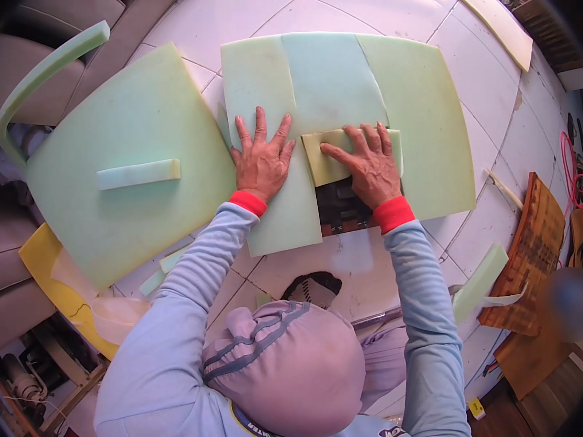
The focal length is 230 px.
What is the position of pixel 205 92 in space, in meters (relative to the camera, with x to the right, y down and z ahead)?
(-0.229, -0.344, 0.509)

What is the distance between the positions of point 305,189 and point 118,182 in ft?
1.56

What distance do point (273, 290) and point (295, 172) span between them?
316 mm

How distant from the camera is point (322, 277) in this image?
1.771ft

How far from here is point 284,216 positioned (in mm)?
429

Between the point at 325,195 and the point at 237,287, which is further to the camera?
the point at 237,287

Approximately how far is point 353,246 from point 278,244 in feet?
0.69

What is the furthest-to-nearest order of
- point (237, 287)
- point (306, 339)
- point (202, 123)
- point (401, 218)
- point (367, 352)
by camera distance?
1. point (237, 287)
2. point (202, 123)
3. point (367, 352)
4. point (401, 218)
5. point (306, 339)

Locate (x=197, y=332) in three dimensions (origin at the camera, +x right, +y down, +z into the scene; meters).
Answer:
(-0.125, 0.151, 0.252)

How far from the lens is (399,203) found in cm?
34.8

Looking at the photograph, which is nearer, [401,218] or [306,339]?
[306,339]

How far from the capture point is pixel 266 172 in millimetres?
380

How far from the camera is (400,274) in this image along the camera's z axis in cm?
32.9

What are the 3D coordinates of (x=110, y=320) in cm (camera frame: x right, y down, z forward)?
(-70.3, 39.3, 59.4)

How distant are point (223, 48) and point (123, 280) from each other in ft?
2.62

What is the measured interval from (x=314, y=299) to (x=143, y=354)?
433mm

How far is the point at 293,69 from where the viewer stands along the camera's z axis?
15.53 inches

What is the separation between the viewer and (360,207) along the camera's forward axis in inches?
18.18

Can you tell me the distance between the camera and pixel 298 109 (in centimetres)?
40.8

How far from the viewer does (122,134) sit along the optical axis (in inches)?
18.09

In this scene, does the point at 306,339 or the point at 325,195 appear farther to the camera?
the point at 325,195

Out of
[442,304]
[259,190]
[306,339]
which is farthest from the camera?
[259,190]

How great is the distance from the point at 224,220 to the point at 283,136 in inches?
7.43
